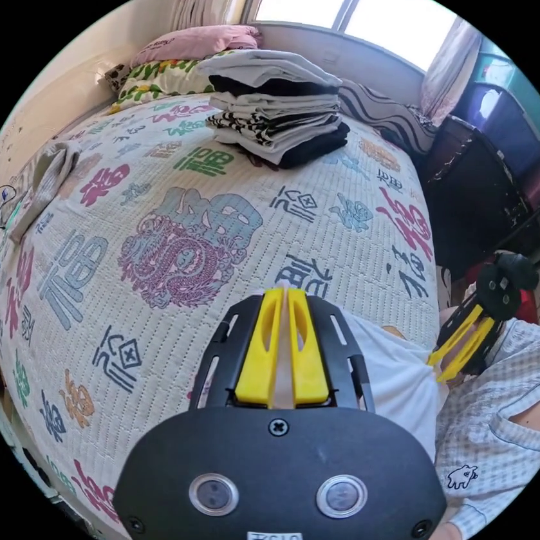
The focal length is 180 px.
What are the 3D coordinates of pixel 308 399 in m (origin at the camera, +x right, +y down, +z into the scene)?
(0.014, 0.048, 0.055)

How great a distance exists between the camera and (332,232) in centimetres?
27.8

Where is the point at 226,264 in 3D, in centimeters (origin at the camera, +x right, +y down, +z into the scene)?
(-5.3, -0.8, 22.1)

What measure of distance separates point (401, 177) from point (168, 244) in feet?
2.206

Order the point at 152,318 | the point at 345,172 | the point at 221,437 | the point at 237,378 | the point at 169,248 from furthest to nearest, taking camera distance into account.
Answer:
the point at 345,172 → the point at 169,248 → the point at 152,318 → the point at 237,378 → the point at 221,437

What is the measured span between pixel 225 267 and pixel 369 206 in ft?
1.036

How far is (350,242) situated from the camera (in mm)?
276

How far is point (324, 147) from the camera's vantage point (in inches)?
15.06

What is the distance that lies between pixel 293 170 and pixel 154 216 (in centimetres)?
26.9

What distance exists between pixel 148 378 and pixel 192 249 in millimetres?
163

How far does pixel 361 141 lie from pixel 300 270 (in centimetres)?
63.5

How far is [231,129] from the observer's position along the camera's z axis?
307 millimetres

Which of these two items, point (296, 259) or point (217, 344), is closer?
point (217, 344)

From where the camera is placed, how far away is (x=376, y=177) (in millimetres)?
413

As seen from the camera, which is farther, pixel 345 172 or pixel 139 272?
pixel 345 172

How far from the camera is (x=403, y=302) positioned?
9.58 inches

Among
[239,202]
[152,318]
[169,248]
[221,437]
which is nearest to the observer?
[221,437]

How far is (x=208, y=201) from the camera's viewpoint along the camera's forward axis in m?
0.264

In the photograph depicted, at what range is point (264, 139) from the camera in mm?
282

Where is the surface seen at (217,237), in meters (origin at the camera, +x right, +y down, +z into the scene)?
(-0.071, -0.044, 0.237)

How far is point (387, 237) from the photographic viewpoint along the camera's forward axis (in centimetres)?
30.1

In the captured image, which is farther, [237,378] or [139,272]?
[139,272]
